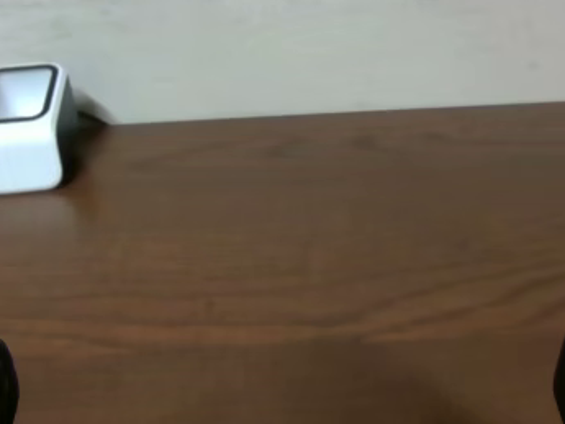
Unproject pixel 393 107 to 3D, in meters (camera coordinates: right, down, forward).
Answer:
(0.123, -0.116, 0.583)

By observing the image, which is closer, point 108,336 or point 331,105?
point 108,336

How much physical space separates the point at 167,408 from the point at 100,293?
11.1cm

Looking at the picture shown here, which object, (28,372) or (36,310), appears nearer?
(28,372)

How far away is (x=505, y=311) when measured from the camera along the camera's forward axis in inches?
12.77

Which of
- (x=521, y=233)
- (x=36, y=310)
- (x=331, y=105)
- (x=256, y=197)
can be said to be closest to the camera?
(x=36, y=310)

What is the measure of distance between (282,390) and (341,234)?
0.144 metres

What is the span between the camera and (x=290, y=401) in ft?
0.915

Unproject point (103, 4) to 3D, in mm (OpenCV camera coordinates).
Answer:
(-180, -210, 524)

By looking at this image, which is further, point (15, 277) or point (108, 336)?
point (15, 277)

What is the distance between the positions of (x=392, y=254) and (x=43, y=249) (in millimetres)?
262

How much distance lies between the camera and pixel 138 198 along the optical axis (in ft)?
1.503

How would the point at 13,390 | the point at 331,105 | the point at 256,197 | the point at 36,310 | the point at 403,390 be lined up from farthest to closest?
the point at 331,105 > the point at 256,197 > the point at 36,310 > the point at 403,390 > the point at 13,390

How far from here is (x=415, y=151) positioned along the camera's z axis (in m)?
0.502

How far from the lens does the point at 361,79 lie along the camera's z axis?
0.565 m

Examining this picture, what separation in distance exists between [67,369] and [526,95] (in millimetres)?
520

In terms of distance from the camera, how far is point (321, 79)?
56.5cm

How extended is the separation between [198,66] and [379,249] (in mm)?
298

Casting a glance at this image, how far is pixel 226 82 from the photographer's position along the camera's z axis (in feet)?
1.863

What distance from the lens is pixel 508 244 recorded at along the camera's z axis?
37.8 cm

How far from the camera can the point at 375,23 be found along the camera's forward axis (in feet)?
1.751

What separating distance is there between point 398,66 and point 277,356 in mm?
367

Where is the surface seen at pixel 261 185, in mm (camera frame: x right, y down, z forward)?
(-19, -23, 465)
